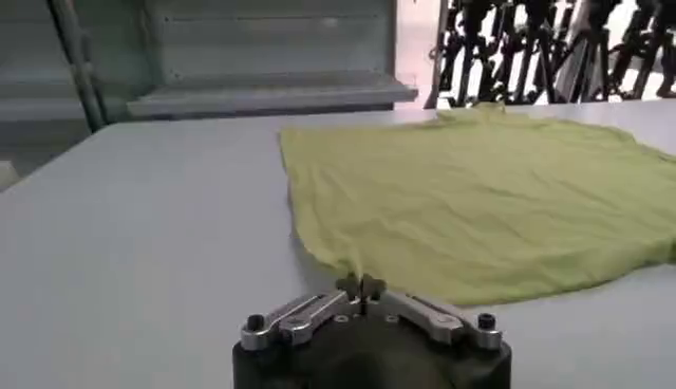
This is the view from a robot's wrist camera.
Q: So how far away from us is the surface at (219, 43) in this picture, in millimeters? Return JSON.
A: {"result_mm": 1317}
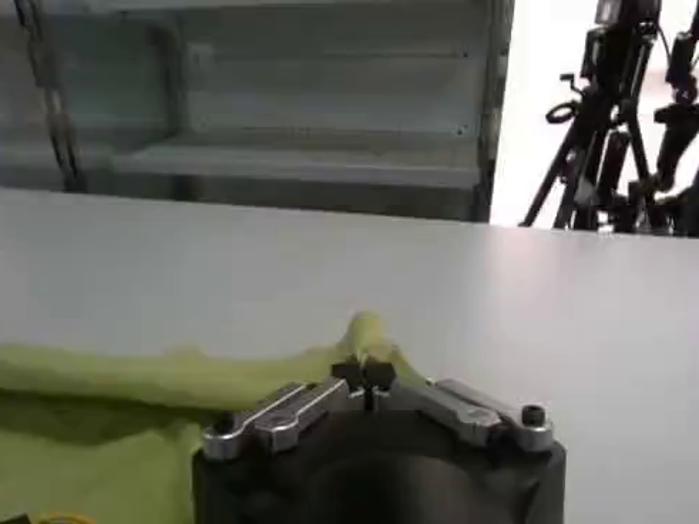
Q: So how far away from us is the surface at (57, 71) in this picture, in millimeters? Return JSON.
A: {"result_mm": 1041}
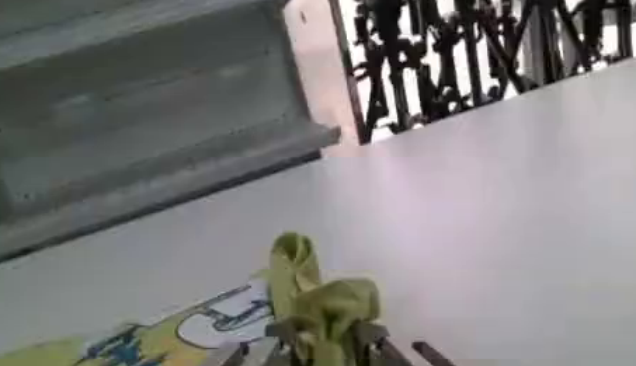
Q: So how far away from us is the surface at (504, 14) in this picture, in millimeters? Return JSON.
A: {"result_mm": 1588}
